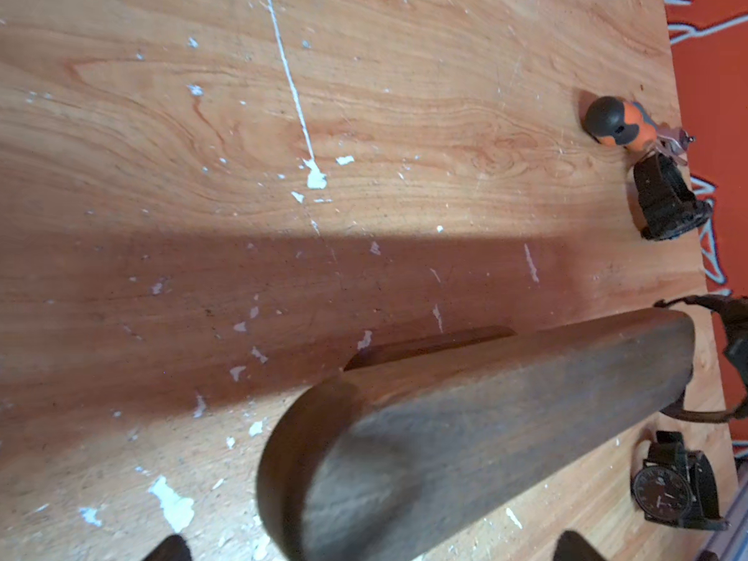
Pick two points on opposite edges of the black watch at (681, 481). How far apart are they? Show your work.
True span ≈ 7.1 cm
Endpoints: (678, 526), (684, 447)
Span in the image = √((684 − 678)² + (526 − 447)²) = 79 px
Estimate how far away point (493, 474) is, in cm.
12.6
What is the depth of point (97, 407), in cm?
13.8
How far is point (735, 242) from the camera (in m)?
0.57
